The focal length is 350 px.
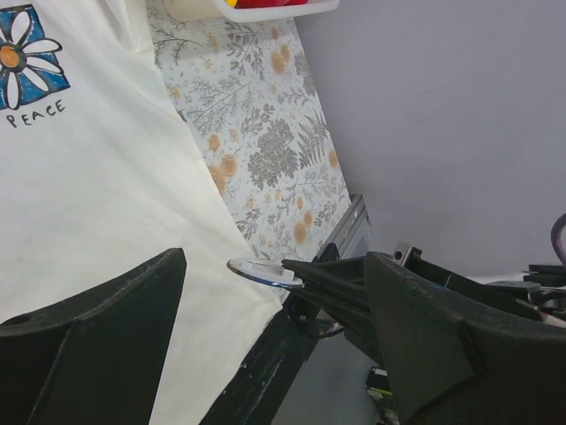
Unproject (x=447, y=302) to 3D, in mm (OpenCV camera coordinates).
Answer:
(44, 22, 88)

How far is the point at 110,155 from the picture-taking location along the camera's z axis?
350 millimetres

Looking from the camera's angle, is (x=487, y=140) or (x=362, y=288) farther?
(x=487, y=140)

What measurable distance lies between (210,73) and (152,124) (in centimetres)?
13.6

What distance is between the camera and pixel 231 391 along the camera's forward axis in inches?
18.35

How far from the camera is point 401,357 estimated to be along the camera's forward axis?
4.09 inches

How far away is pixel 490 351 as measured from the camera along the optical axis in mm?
61

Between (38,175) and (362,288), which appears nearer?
(362,288)

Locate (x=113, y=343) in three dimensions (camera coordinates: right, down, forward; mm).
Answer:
(-40, 32, 86)

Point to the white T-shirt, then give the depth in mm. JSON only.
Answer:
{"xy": [105, 204], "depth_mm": 344}

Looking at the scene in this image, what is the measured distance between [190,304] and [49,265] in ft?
0.540

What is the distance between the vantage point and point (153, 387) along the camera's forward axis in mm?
114

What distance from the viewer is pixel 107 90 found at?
34.9 cm

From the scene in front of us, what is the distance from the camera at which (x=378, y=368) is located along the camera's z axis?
83.8 centimetres

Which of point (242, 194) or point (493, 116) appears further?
point (493, 116)

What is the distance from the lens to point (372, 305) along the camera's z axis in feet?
0.439

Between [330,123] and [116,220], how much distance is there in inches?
22.17

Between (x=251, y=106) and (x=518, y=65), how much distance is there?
45.4cm
